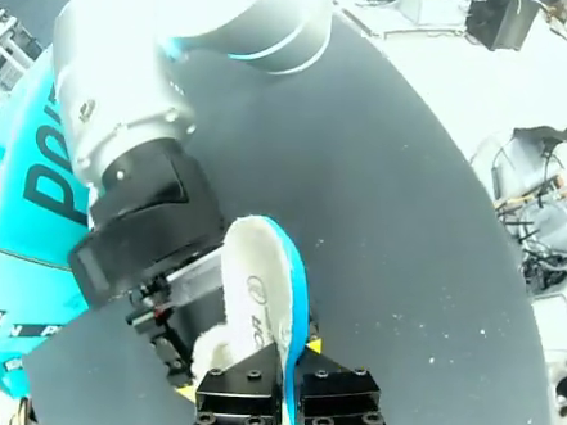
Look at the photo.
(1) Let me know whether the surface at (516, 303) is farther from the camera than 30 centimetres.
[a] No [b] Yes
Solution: a
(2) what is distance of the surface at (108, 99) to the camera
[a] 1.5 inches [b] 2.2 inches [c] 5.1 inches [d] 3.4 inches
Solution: c
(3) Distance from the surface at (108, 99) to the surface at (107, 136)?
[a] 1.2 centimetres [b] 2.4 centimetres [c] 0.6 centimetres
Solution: b
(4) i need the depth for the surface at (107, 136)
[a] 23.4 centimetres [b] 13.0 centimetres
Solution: b
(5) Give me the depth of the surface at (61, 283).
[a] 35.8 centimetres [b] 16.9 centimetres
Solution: b
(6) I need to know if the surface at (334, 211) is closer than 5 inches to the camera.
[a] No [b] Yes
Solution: a
